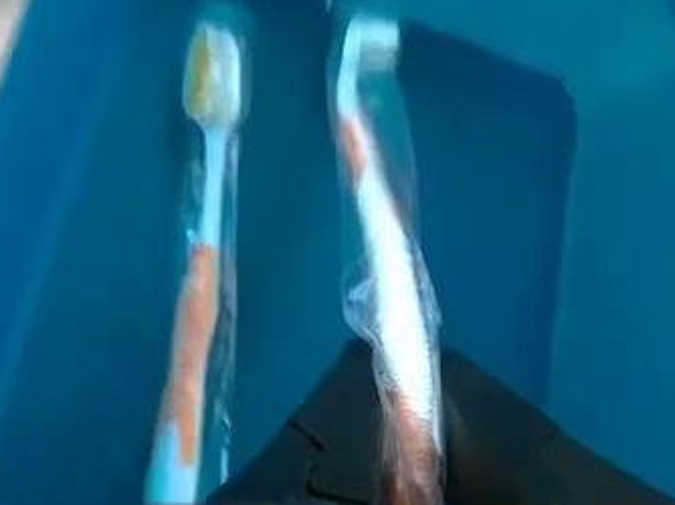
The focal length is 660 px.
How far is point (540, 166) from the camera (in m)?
0.24
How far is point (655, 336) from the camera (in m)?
0.19
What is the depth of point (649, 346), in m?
0.19
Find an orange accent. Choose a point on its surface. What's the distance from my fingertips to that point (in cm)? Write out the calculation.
Where the fingertips would meet: pixel (401, 370), depth ≈ 11.0 cm
Orange accent: pixel (199, 299), depth ≈ 18.4 cm
Forward = object depth − fingertip depth = 18.4 − 11.0 = 7.4 cm
Right of the fingertips ≈ -5.0 cm
Down from the fingertips ≈ -0.7 cm
Total distance = √(forward² + right² + down²) = √(7.4² + (-5.0)² + (-0.7)²) = 9.0 cm
